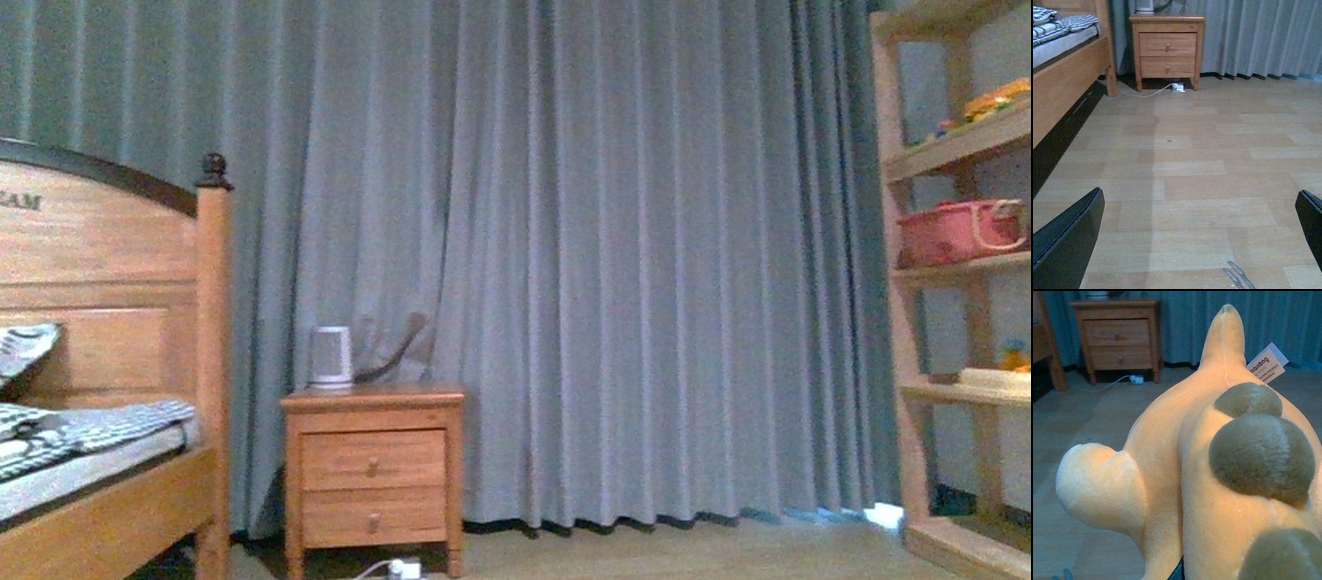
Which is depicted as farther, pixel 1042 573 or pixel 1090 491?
pixel 1042 573

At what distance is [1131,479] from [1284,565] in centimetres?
8.8

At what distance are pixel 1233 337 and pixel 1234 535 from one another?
6.36 inches

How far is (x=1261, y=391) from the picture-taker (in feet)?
0.25

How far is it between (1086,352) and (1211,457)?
1.86 meters

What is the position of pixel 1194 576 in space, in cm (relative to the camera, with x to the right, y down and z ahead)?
(0.4, 3.4, 6.4)

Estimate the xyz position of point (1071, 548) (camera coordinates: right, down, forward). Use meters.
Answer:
(-0.280, 0.300, 0.734)

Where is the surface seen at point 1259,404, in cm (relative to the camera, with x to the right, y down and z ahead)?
(2.3, -0.9, 7.6)

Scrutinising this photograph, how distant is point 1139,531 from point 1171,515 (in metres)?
0.02

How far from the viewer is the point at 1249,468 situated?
0.06m

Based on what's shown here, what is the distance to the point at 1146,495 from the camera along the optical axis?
127mm

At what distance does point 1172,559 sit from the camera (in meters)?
0.12

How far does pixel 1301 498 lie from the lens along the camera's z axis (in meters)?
0.06

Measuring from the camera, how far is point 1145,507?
0.13 metres

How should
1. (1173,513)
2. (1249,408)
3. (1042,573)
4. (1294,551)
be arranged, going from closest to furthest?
(1294,551)
(1249,408)
(1173,513)
(1042,573)

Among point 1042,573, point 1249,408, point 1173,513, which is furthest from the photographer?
point 1042,573

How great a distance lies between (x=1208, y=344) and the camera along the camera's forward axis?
19.0cm

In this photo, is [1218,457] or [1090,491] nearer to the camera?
[1218,457]

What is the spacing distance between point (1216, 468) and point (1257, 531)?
0.058 feet

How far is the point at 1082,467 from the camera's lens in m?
0.14

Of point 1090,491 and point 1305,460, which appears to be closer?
point 1305,460

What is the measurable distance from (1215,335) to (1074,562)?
2.290ft

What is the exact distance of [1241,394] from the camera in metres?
0.08
